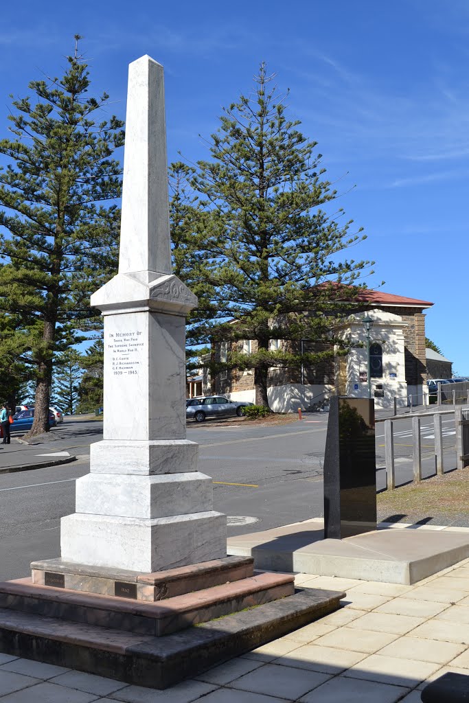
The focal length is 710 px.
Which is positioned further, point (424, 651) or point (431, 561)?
point (431, 561)

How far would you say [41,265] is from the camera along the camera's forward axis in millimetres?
32438

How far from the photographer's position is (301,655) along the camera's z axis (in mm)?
4812

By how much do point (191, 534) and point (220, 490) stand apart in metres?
8.72

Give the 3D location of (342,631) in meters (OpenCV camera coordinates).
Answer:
(0.81, 2.09, 5.32)

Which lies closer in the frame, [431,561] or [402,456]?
[431,561]

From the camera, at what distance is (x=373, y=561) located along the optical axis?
22.5 ft

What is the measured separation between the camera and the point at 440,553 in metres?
7.14

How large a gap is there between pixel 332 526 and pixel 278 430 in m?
22.2

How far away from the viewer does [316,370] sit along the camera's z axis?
47.9m

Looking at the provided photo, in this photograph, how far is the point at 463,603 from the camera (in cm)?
596

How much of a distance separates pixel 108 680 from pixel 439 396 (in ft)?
128

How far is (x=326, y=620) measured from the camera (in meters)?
5.66

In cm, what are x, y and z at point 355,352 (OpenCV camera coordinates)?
(802, 7, 4722)

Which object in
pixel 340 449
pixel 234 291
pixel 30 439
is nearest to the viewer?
pixel 340 449

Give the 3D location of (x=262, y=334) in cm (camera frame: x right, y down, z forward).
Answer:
(157, -94, 3969)

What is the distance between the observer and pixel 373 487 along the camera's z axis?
8422mm

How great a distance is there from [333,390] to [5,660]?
4358cm

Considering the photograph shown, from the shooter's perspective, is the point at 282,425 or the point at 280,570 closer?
the point at 280,570

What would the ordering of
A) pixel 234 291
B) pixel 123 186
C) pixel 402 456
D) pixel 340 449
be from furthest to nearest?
pixel 234 291, pixel 402 456, pixel 340 449, pixel 123 186

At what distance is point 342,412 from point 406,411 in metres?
32.7

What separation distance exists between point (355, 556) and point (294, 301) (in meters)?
32.2

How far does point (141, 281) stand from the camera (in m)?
5.84
